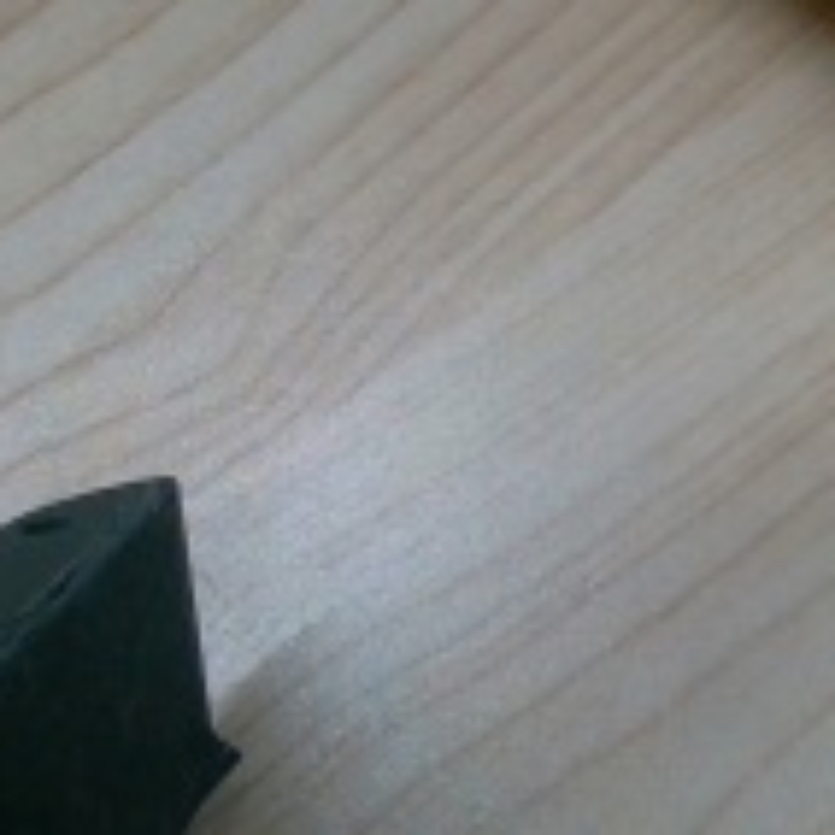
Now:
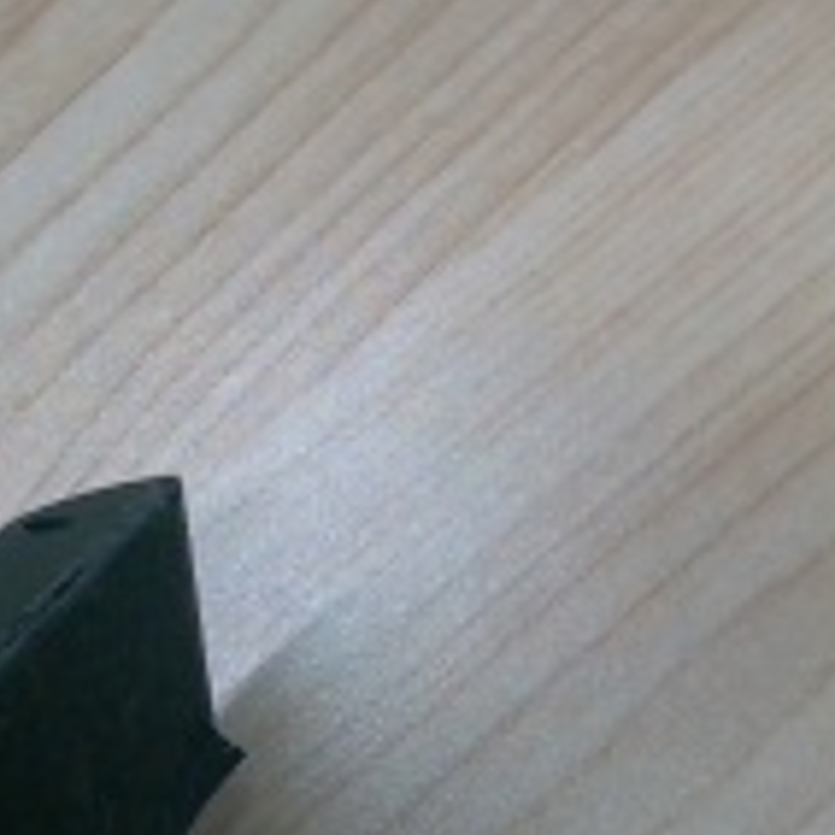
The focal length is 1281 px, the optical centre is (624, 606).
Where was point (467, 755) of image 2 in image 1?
[723, 565]
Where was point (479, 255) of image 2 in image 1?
[729, 122]
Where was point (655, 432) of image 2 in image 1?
out of view
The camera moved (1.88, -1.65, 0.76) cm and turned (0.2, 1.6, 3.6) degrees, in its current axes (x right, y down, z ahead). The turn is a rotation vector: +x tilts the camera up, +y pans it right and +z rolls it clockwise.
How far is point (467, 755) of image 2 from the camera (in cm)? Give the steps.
In image 1: (723, 565)
Lens distortion: small
Without the rotation = (723, 565) rotated by (-0.2, -1.6, -3.6) degrees = (684, 565)
Parallax in x = 684 - 467 = 217 px
Pixels from centre = 684 - 624 = 60 px
Depth = (focal length * move right - pixels from centre * move ahead) / parallax = (1281 * 1.88 - 60 * 0.76) / 217 = (2408.28 - 45.6) / 217 = 2362.68 / 217 = 10.9 cm
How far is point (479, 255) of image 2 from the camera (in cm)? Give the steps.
In image 1: (729, 122)
Lens distortion: small
Without the rotation = (729, 122) rotated by (-0.2, -1.6, -3.6) degrees = (663, 123)
Parallax in x = 663 - 479 = 184 px
Pixels from centre = 663 - 624 = 39 px
Depth = (focal length * move right - pixels from centre * move ahead) / parallax = (1281 * 1.88 - 39 * 0.76) / 184 = (2408.28 - 29.64) / 184 = 2378.64 / 184 = 12.9 cm
